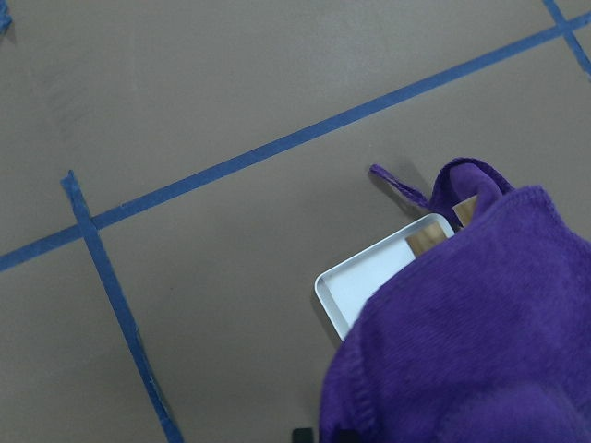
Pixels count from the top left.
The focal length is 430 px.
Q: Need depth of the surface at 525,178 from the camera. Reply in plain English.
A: Along the camera's viewing axis, the surface at 525,178 is 32.7 cm out.
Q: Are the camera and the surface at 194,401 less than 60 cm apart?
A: Yes.
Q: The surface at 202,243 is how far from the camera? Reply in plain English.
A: The image puts the surface at 202,243 at a depth of 29.9 cm.
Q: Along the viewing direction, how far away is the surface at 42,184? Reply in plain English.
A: The distance from the camera to the surface at 42,184 comes out to 29.6 cm.
